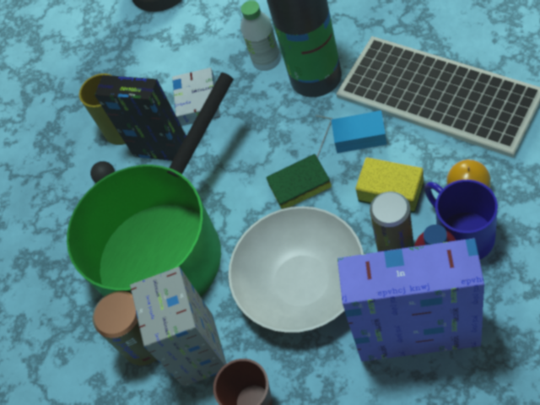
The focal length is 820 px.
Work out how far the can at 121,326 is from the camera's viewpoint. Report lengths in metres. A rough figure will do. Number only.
1.1
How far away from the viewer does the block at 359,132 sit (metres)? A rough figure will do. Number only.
1.3
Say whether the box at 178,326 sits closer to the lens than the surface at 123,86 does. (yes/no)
yes
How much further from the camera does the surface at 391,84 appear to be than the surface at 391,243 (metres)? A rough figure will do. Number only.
0.2
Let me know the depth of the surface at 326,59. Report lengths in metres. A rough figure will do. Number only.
1.3
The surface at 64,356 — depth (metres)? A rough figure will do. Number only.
1.2
